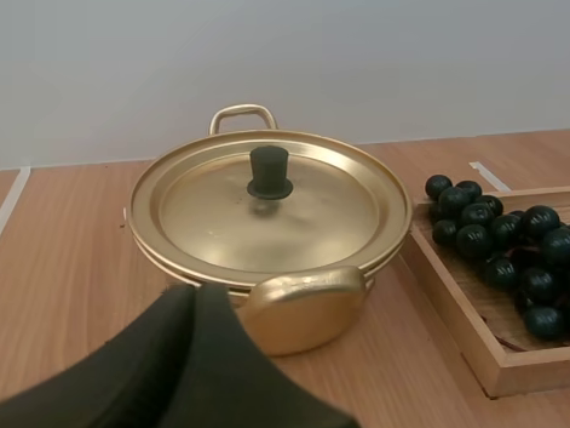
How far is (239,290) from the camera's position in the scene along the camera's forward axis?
0.752 feet

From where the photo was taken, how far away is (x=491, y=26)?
0.473 m

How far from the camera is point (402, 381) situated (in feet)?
0.886

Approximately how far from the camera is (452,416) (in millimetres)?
254

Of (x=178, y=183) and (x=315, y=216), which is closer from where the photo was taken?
(x=315, y=216)

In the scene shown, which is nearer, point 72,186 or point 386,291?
point 386,291

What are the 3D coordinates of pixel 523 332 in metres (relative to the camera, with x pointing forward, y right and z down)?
(0.290, 0.141, 0.070)

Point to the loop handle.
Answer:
(245,117)

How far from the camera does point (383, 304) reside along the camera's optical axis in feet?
1.046

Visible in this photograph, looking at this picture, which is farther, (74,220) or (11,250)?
(74,220)

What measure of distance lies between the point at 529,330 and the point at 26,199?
405 mm

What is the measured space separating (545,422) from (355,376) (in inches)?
3.81

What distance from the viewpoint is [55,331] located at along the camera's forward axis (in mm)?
287

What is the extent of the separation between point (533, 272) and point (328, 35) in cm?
28.1

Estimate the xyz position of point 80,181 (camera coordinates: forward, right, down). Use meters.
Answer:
(0.443, -0.198, -0.032)

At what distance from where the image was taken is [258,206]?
27.3 cm

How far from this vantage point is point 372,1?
43.6cm

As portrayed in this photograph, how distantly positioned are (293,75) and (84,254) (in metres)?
0.258
